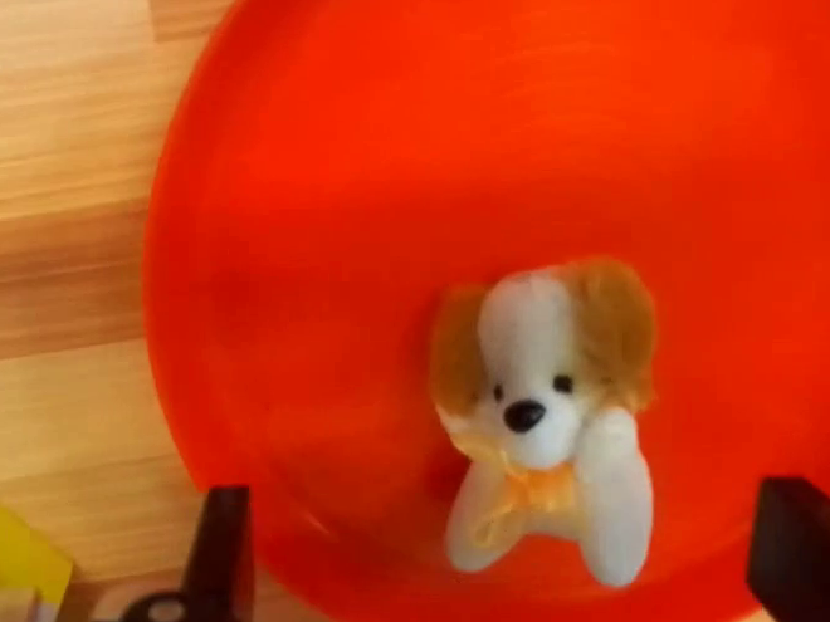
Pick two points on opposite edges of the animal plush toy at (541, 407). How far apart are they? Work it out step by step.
Actual size ≈ 6.0 cm
Endpoints: (539, 534), (544, 268)
Size in the image = √((544 − 539)² + (534 − 268)²) = 266 px
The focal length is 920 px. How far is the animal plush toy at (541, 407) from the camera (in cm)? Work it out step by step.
Depth = focal length × actual size / size in the image = 920 × 6.0 / 266 = 20.8 cm
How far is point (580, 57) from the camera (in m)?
0.196
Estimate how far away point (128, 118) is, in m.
0.200
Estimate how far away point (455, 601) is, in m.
0.232
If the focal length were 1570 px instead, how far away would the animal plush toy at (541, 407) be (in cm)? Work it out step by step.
Depth = focal length × actual size / size in the image = 1570 × 6.0 / 266 = 35.4 cm
